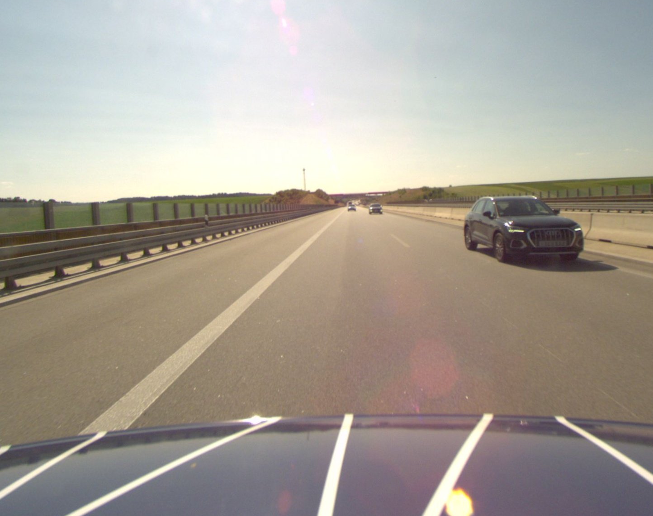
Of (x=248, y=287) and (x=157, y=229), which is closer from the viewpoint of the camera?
(x=248, y=287)

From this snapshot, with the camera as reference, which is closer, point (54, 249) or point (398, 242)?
point (54, 249)

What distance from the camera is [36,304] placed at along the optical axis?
7990 millimetres

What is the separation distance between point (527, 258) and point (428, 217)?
2511 centimetres

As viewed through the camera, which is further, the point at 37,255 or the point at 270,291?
the point at 37,255

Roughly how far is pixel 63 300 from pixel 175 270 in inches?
136

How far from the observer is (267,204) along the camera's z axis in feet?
127

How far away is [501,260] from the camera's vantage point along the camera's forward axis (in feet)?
35.9

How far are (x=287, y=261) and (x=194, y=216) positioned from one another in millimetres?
10505

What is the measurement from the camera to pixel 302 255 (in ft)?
44.7

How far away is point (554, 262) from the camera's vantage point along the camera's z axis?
10.2 meters

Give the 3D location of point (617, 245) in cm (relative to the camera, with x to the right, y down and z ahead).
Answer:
(804, -35, 1092)

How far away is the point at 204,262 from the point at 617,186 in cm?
3476

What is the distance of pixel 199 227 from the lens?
18104 mm

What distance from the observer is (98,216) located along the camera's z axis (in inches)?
518

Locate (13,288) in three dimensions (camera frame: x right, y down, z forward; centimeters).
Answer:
(-634, 57, 891)

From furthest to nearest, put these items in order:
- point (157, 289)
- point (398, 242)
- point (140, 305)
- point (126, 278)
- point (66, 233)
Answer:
point (398, 242)
point (66, 233)
point (126, 278)
point (157, 289)
point (140, 305)

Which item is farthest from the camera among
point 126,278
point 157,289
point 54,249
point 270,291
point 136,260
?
point 136,260

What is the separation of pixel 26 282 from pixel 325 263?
23.1ft

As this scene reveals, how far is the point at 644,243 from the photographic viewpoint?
32.8ft

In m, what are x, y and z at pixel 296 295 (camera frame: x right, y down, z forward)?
(-0.53, 0.66, 7.79)

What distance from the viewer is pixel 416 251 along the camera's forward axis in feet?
44.8

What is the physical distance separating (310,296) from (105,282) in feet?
17.5
